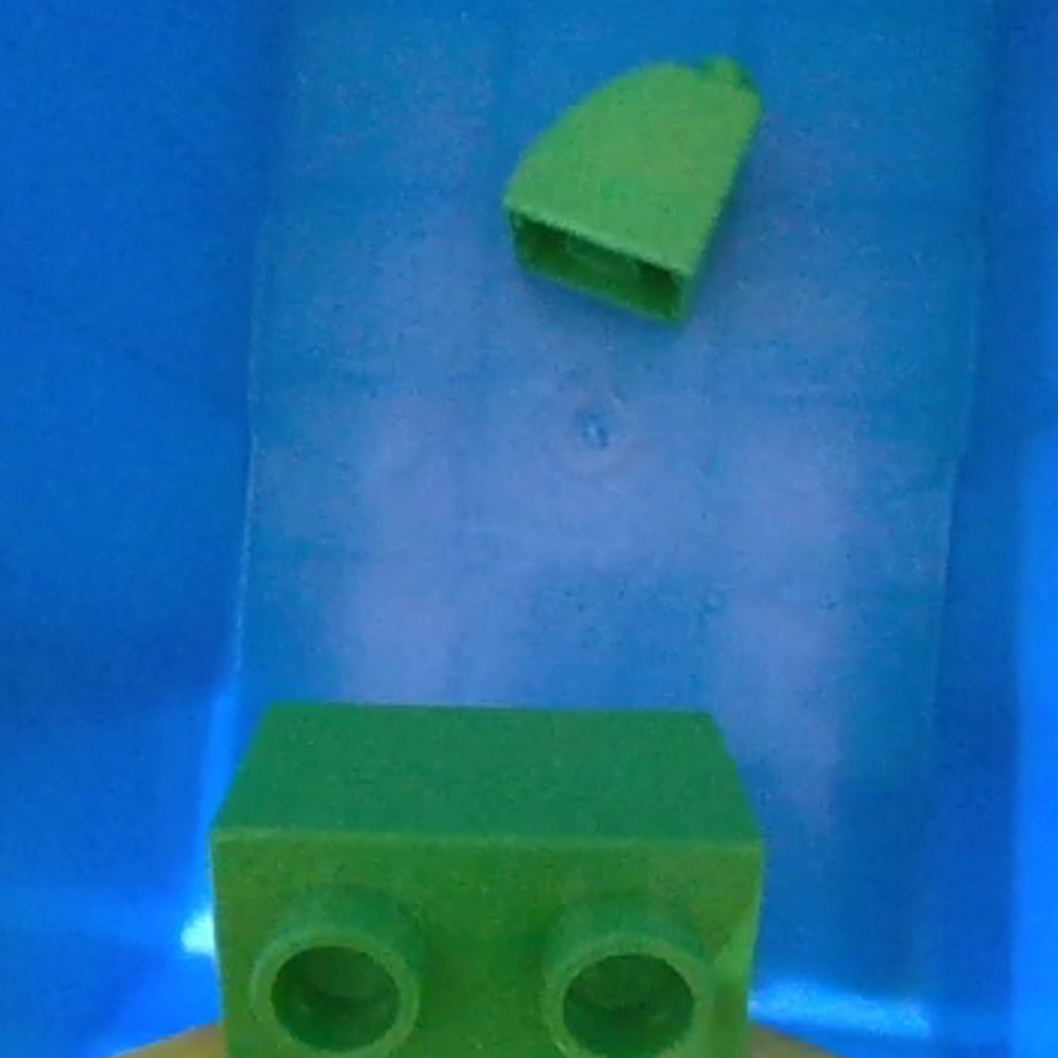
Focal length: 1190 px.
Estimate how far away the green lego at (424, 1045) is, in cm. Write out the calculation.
Actual span ≈ 3.1 cm
Opposite edges: (227, 1045), (743, 1045)
Apparent span = 743 - 227 = 516 px
Distance from the camera = focal length × actual span / apparent span = 1190 × 3.1 / 516 = 7.1 cm
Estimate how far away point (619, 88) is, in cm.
17.7
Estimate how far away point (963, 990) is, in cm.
17.6
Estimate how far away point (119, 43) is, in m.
0.156
